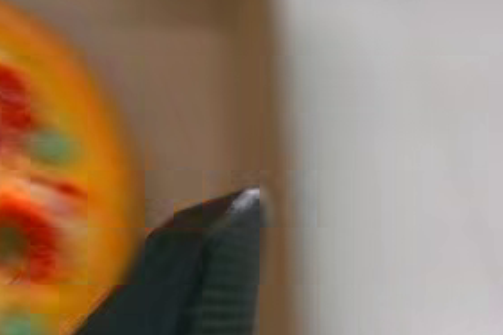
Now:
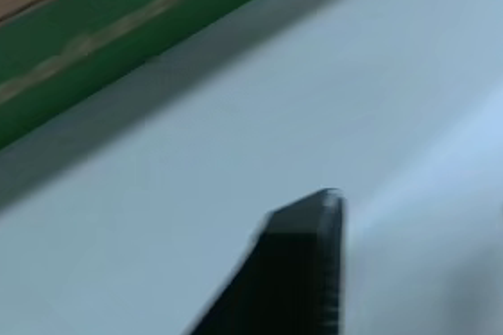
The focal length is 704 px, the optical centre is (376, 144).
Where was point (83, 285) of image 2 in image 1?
out of view
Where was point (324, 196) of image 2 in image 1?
on the gripper
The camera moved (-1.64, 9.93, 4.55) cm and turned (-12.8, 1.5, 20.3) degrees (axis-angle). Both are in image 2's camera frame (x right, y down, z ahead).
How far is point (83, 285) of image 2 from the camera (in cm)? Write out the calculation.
In image 1: out of view, so can't triangulate
Depth ≈ 13.2 cm
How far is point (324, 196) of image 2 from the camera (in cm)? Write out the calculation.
In image 1: it moves with the camera, so can't triangulate
Depth ≈ 9.8 cm
